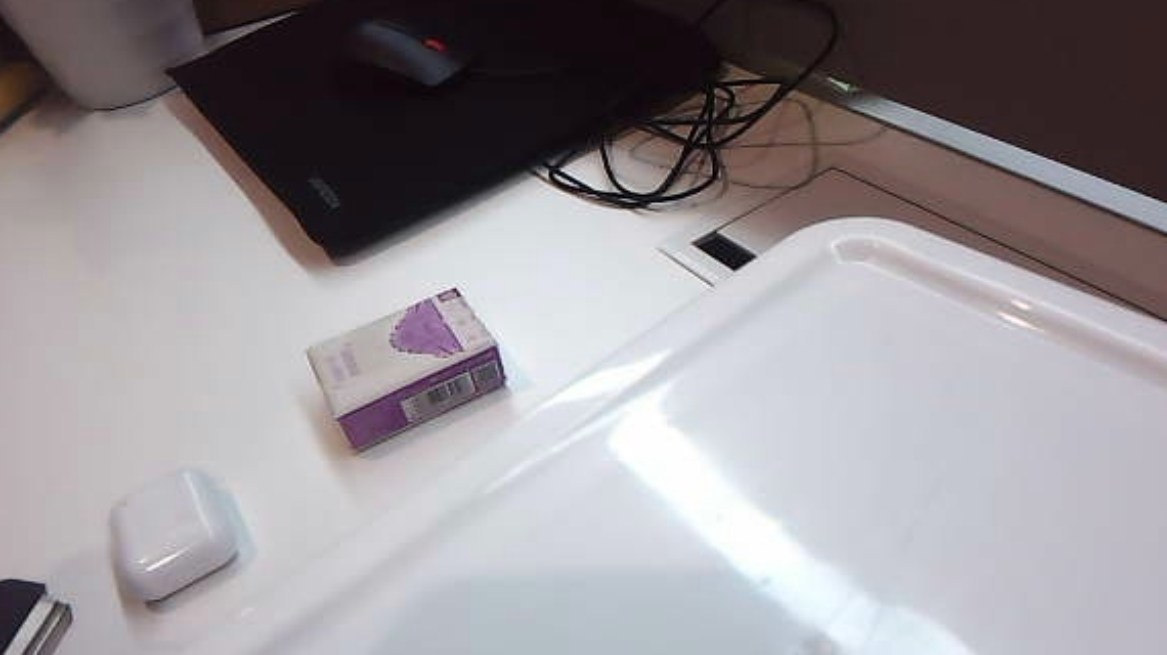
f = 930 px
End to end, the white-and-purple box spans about 7.5 cm.
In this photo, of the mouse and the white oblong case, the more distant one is the mouse.
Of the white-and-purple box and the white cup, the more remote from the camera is the white cup.
